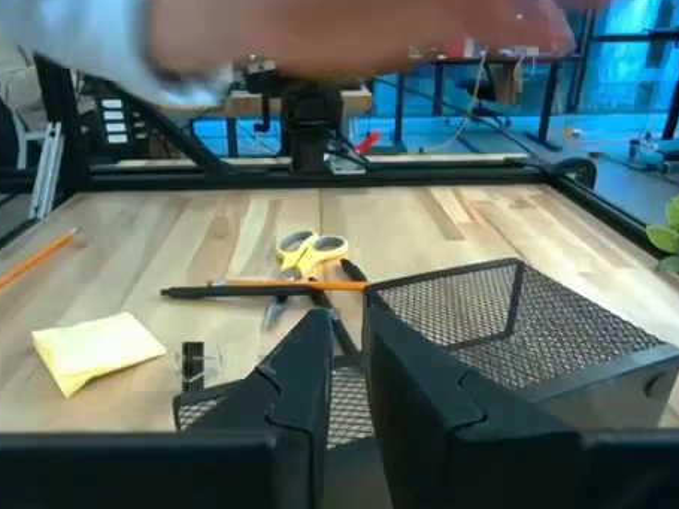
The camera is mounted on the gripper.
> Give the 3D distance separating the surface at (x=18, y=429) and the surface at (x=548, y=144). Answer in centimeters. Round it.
~365 centimeters.
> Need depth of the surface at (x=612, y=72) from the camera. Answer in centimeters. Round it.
~340 centimeters.
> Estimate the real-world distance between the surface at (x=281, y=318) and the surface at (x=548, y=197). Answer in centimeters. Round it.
~46 centimeters.
